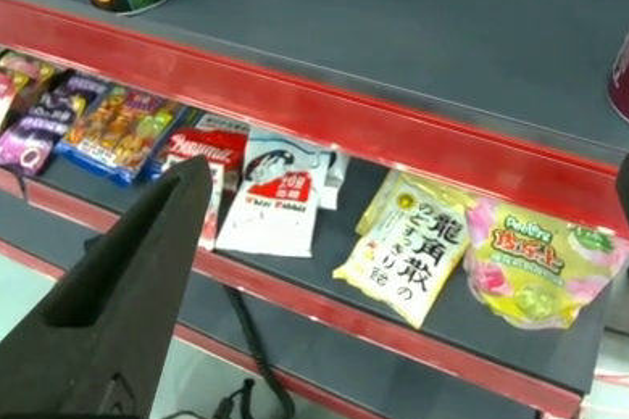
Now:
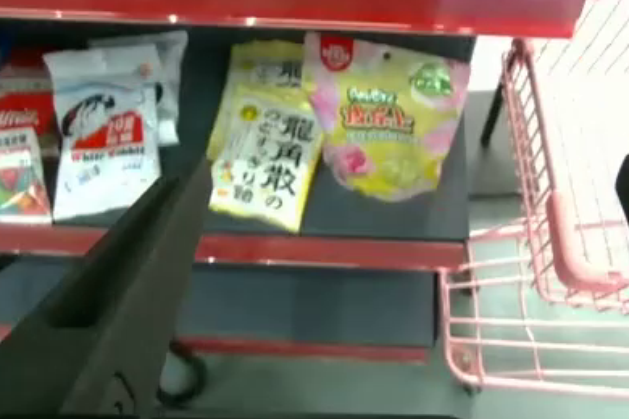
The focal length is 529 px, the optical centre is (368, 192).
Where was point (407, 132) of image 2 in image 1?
[553, 272]
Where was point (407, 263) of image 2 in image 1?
[517, 393]
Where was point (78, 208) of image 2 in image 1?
[237, 244]
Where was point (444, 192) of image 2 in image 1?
[575, 338]
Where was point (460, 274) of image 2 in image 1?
[568, 417]
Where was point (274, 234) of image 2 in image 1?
[396, 322]
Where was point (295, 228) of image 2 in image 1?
[418, 323]
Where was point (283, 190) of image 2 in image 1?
[416, 284]
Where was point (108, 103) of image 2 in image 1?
[288, 160]
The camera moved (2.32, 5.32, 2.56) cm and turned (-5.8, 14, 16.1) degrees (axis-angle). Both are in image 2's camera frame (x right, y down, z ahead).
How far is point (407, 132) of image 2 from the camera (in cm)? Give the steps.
Same point in image 1: (553, 272)
Lens distortion: small
Corrected for the turn = (553, 272) rotated by (5.8, -14, -16.1) degrees = (424, 182)
Parallax in y = 182 - 132 = 50 px
Pixels from centre = 182 - 192 = -10 px
Depth = (focal length · move down - pixels from centre · move ahead) / parallax = (529 · 5.32 - (-10) · 2.56) / 50 = (2814.28 - (-25.6)) / 50 = 2839.88 / 50 = 56.8 cm
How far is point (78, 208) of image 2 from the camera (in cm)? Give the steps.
Same point in image 1: (237, 244)
Lens distortion: small
Corrected for the turn = (237, 244) rotated by (5.8, -14, -16.1) degrees = (106, 249)
Parallax in y = 249 - 208 = 41 px
Pixels from centre = 249 - 192 = 57 px
Depth = (focal length · move down - pixels from centre · move ahead) / parallax = (529 · 5.32 - 57 · 2.56) / 41 = (2814.28 - 145.92) / 41 = 2668.36 / 41 = 65.1 cm
